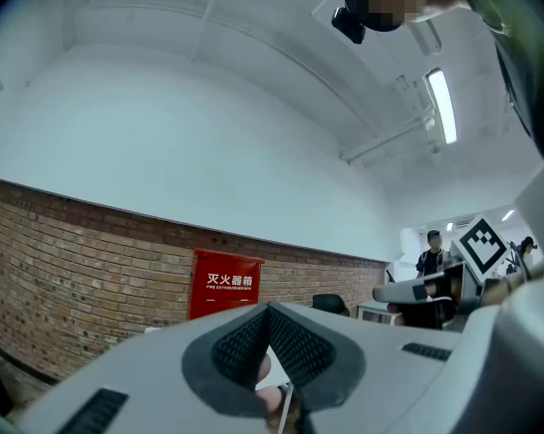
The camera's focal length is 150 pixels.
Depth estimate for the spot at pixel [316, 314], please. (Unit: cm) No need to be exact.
roughly 9 cm
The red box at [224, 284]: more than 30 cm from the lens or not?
yes
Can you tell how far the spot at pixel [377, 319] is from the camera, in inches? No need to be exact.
roughly 79 in
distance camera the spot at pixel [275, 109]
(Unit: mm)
roughly 1414 mm
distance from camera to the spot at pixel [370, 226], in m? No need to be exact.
roughly 2.06 m
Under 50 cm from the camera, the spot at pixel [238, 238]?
no
